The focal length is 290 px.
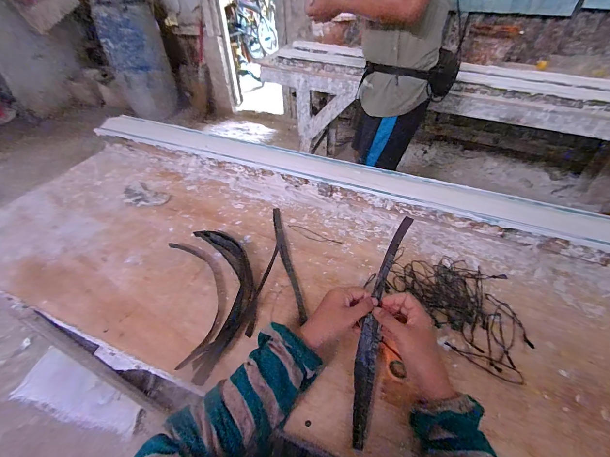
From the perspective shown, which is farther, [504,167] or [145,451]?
[504,167]

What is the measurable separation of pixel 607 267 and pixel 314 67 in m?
1.329

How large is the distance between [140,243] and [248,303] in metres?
0.306

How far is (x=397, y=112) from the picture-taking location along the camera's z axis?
1017mm

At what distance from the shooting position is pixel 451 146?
235.0cm

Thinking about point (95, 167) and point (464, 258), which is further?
point (95, 167)

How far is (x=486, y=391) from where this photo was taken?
16.86 inches

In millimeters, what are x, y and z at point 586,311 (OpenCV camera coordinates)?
(505, 149, 514)

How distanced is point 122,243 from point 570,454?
2.725 ft

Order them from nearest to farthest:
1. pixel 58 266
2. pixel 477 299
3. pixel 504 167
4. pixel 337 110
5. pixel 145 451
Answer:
pixel 145 451 < pixel 477 299 < pixel 58 266 < pixel 337 110 < pixel 504 167

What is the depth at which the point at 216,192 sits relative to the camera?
0.737 m

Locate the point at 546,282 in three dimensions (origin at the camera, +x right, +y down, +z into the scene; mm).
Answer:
(460, 104, 546)

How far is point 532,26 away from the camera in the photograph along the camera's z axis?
1.747 meters

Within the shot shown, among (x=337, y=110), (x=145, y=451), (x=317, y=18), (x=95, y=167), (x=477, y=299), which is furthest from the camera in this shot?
(x=337, y=110)

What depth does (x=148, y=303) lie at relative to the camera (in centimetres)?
52.5

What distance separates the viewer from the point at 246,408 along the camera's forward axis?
36.0 cm

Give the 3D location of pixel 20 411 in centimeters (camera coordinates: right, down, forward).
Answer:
(-110.1, 70.8, 111.2)

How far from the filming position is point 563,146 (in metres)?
1.975

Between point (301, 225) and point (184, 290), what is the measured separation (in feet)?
0.903

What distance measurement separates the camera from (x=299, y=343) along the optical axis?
0.388 metres

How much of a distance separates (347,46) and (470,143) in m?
1.329

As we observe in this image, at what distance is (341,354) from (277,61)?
4.811 ft

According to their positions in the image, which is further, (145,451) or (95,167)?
(95,167)
